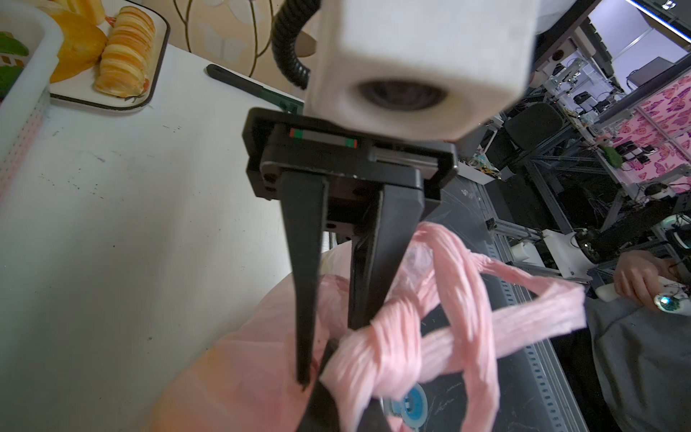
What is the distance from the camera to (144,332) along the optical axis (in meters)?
0.264

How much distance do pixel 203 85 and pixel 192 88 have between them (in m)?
0.022

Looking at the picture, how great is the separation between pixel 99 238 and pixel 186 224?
0.285 feet

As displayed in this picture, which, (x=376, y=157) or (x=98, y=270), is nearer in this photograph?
(x=376, y=157)

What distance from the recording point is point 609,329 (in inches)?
27.49

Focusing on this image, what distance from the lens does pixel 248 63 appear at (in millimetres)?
574

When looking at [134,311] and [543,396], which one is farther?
[543,396]

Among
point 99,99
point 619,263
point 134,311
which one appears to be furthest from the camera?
point 619,263

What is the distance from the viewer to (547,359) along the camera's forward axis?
55.4cm

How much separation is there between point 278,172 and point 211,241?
0.289 meters

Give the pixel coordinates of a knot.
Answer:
(389, 337)

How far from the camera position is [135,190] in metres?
0.324

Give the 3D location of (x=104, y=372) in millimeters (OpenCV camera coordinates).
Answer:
(-237, 145, 237)

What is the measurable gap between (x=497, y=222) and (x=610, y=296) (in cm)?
39.8

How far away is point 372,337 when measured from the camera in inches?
3.36

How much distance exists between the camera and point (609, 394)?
0.634 metres

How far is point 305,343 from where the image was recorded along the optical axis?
0.096 meters

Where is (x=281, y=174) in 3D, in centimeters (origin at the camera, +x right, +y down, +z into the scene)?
(-2.7, -1.6, 10.3)
